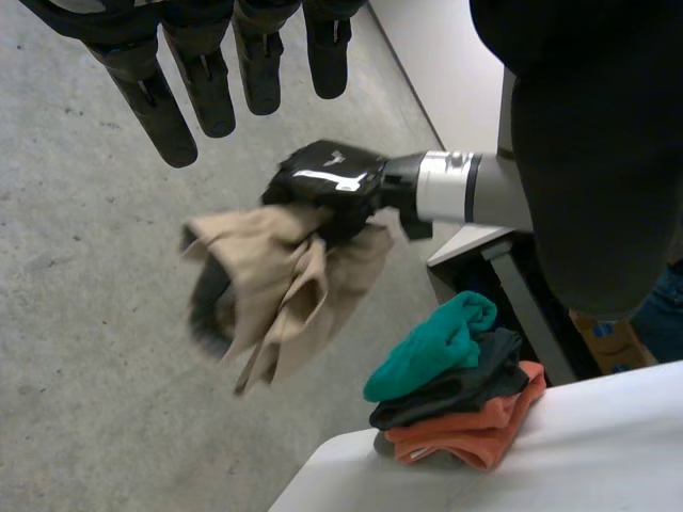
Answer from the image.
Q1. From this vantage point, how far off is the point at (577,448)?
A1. I'd say 528 mm.

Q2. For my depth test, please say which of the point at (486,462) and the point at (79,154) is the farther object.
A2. My answer is the point at (79,154).

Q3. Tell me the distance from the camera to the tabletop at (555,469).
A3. Around 512 mm.

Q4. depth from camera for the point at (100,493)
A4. About 593 mm.

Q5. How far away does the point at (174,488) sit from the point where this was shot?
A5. It's 670 mm away.

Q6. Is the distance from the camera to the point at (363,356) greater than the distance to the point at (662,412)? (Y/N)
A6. Y

